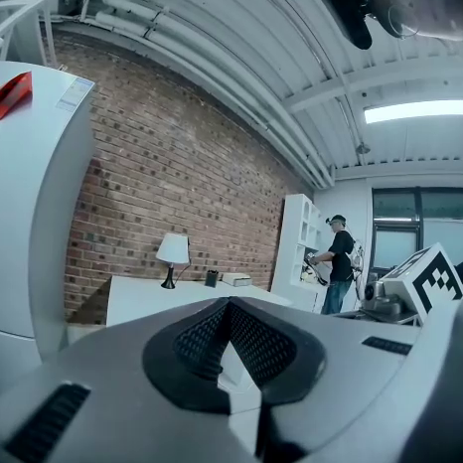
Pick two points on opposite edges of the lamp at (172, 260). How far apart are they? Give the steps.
Real size ~ 16.2 cm
Edges: (162, 261), (188, 259)
Size in pixels = sqrt((188 - 162)**2 + (261 - 259)**2) = 26 px
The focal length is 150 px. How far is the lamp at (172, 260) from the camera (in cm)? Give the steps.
Depth = focal length * real size / size in pixels = 150 * 16.2 / 26 = 93.5 cm
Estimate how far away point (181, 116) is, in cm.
107.5
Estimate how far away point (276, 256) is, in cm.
205.1
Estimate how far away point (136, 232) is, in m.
0.943
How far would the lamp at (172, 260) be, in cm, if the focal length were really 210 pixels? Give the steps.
Depth = focal length * real size / size in pixels = 210 * 16.2 / 26 = 130.8 cm
